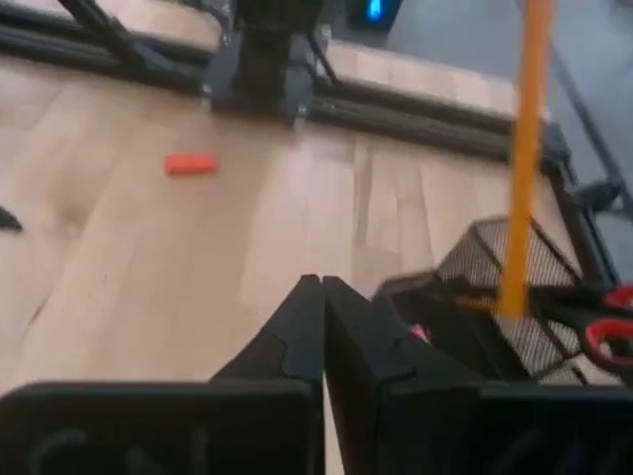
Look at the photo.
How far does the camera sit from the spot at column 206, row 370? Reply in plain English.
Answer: From where the picture was taken, the spot at column 206, row 370 is about 30.6 centimetres away.
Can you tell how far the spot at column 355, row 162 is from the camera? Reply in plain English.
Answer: The spot at column 355, row 162 has a depth from the camera of 47.5 centimetres.
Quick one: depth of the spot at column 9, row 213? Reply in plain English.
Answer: Measured from the camera, the spot at column 9, row 213 is 33.3 centimetres away.
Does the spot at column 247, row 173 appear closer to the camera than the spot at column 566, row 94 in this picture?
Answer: yes
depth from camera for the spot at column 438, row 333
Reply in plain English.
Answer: The distance from the camera to the spot at column 438, row 333 is 34.4 centimetres.
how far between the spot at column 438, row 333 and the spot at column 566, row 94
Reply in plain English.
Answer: The direct distance between the spot at column 438, row 333 and the spot at column 566, row 94 works out to 267.1 centimetres.
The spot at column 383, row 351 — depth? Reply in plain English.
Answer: In camera coordinates, the spot at column 383, row 351 has a depth of 7.0 centimetres.
